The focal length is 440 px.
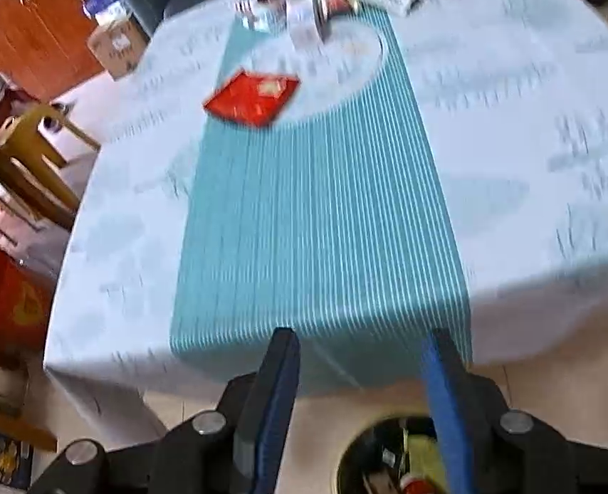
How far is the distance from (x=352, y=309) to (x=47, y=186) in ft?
5.58

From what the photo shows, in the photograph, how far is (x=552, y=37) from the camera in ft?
1.18

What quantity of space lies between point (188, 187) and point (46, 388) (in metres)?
1.26

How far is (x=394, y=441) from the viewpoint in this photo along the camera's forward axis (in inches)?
28.30

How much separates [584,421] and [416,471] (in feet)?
1.18

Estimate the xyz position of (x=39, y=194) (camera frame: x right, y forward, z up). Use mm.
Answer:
(-994, 1402, 178)

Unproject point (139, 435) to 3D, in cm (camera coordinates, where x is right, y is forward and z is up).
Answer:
(-21.2, 48.5, -23.6)

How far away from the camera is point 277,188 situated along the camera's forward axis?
14.81 inches

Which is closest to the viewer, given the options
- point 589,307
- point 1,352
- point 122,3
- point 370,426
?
point 589,307

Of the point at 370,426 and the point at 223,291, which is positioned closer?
the point at 223,291

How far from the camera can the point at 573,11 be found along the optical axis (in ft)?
1.22

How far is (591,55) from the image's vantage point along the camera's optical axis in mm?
329

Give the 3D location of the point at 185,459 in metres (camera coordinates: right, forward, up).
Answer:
(-0.023, 0.072, -0.039)

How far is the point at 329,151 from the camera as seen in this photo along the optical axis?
1.237 ft

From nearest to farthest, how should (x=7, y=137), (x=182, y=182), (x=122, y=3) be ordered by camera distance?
(x=182, y=182) < (x=7, y=137) < (x=122, y=3)

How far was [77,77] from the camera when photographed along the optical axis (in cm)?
244.9

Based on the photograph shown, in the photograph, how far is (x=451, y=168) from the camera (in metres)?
0.32

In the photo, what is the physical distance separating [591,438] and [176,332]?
80.2cm

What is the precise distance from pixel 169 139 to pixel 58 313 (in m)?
0.23

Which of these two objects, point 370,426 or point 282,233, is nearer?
point 282,233

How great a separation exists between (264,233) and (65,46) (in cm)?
270.9

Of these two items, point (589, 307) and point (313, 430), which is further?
point (313, 430)

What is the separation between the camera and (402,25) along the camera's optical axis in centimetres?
45.1
